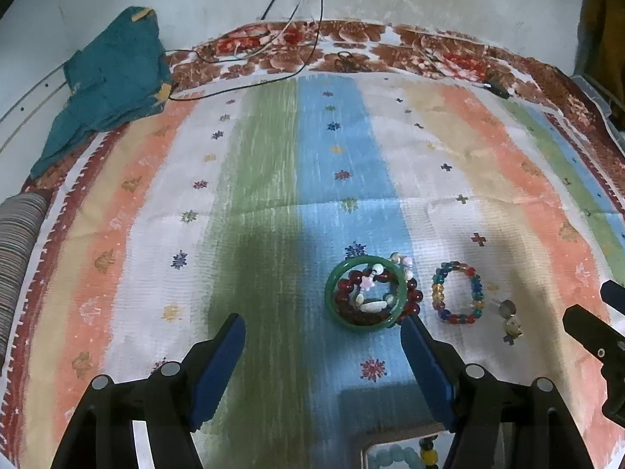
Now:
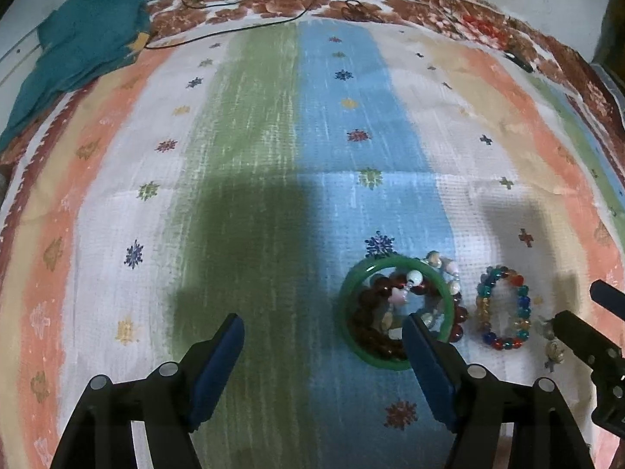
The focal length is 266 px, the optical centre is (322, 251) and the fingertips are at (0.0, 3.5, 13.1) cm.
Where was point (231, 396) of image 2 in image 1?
[249, 350]
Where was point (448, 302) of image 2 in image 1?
[402, 285]
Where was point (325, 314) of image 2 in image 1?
[316, 296]
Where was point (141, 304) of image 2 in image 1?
[185, 292]
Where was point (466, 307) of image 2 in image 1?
[423, 292]
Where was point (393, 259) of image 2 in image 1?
[364, 258]
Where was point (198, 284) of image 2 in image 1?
[228, 278]
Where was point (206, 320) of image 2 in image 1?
[235, 302]
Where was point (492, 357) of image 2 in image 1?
[449, 330]
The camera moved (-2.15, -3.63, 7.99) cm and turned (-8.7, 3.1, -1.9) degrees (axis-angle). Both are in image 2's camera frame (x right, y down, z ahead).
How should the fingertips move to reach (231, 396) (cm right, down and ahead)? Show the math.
In image 1: (249, 350)
Lens distortion: too large to triangulate
Depth by eye: about 13.8 cm
Right of the camera: about -5.6 cm
Down from the camera: about 8.9 cm
From the fingertips = (right, down, depth) - fingertips = (-5.6, 8.9, 13.8) - (0.0, 3.5, 13.1) = (-5.6, 5.4, 0.7) cm
Would the fingertips close on that exact spot? no
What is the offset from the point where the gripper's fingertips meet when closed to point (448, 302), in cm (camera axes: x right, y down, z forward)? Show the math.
In image 1: (402, 285)
Lens distortion: too large to triangulate
Depth by eye: about 15.5 cm
Right of the camera: about 8.0 cm
Down from the camera: about 3.3 cm
From the fingertips = (right, down, depth) - fingertips = (8.0, 3.3, 15.5) - (0.0, 3.5, 13.1) = (8.0, -0.2, 2.4) cm
Would the fingertips close on that exact spot? no
